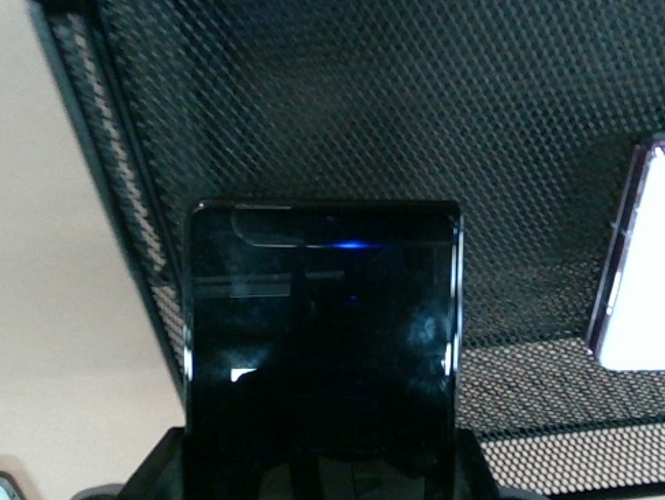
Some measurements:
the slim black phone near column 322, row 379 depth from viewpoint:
138 mm
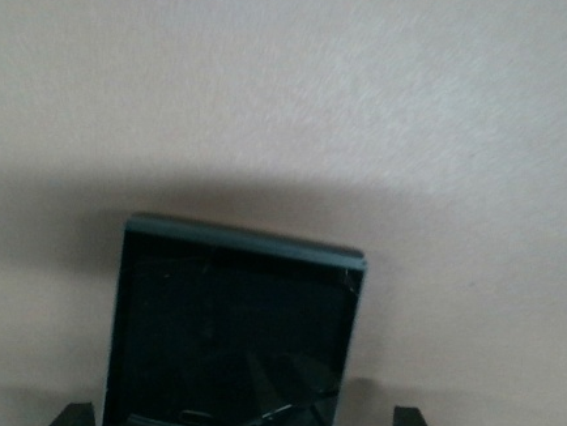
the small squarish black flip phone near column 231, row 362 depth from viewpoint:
149 mm
